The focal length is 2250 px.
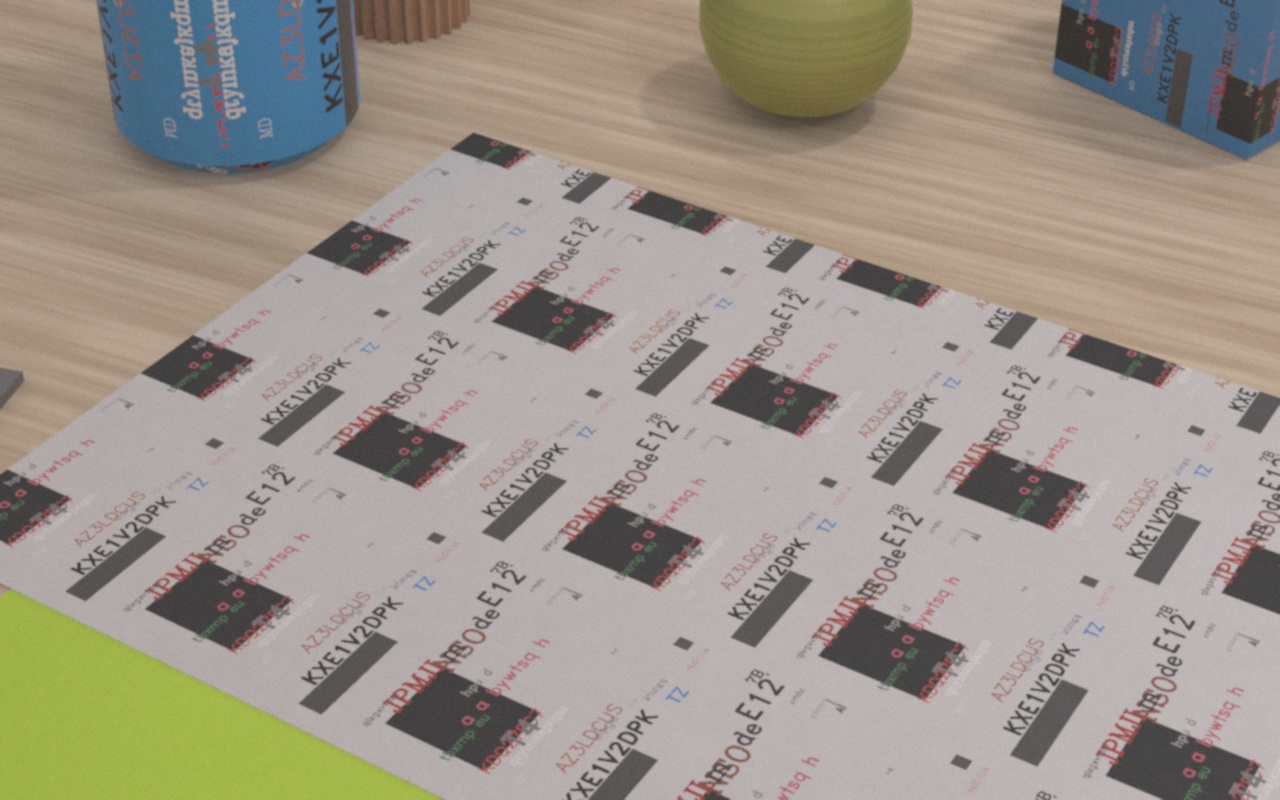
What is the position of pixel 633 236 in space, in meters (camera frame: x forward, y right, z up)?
(0.589, -0.002, 0.043)

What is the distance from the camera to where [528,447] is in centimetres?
51.6

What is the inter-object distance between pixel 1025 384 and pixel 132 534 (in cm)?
21.0

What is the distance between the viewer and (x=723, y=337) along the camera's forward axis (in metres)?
0.552

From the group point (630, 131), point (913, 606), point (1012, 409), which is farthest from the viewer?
point (630, 131)

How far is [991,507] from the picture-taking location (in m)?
0.499

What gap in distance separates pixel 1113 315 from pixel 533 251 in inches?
5.83

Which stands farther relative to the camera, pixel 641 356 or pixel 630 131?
pixel 630 131

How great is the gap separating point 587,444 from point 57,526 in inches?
4.69

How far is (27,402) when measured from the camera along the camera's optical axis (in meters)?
0.530

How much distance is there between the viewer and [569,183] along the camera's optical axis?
61.0 centimetres

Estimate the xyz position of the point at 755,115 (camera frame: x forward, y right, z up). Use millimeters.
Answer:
(642, 33, 81)

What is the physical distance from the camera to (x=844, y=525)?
19.45 inches

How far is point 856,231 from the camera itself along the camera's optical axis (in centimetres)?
59.2

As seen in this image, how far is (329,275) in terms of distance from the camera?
57.3cm

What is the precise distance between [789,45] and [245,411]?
183 mm

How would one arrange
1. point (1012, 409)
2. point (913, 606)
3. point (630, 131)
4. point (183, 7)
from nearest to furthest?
point (913, 606) < point (1012, 409) < point (183, 7) < point (630, 131)

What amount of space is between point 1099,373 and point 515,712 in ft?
0.584

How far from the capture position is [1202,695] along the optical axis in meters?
0.452

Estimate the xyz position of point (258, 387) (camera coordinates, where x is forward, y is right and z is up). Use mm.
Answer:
(534, -90, 3)

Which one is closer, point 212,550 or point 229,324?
point 212,550

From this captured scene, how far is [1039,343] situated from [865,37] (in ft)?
0.357
